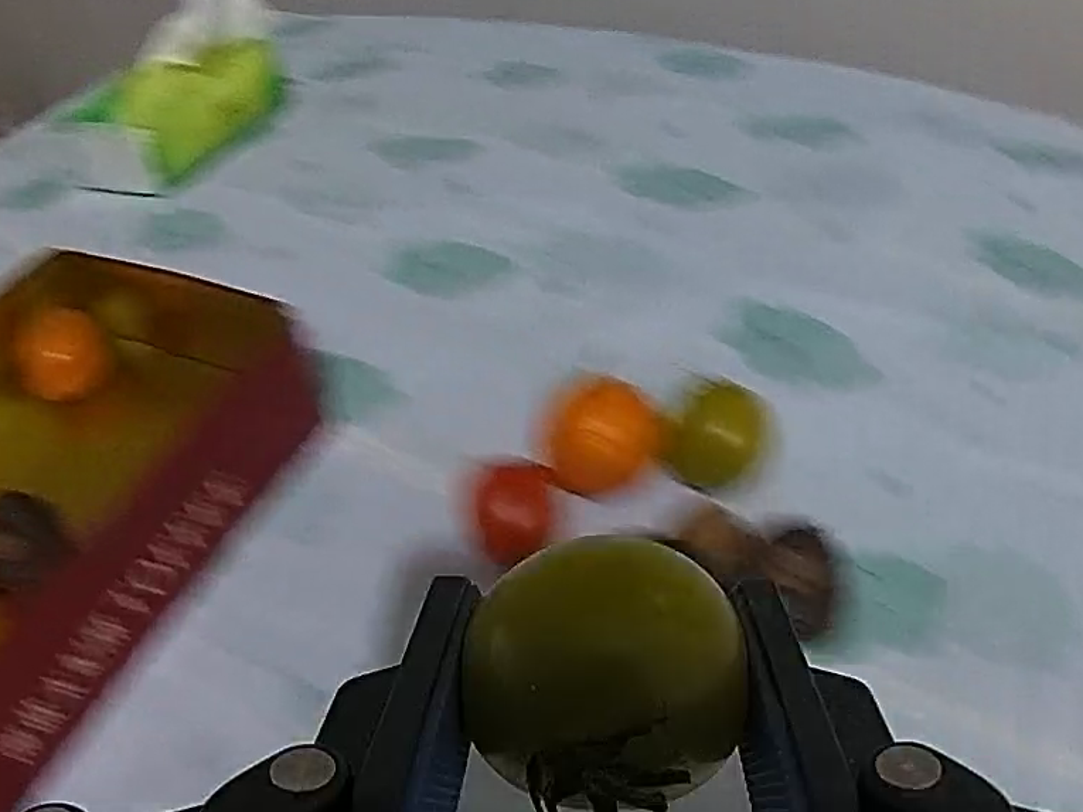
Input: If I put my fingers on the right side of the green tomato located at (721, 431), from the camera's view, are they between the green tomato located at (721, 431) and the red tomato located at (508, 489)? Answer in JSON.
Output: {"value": "no"}
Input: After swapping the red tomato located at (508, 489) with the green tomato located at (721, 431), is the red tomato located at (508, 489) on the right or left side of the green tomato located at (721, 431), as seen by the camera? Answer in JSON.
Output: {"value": "right"}
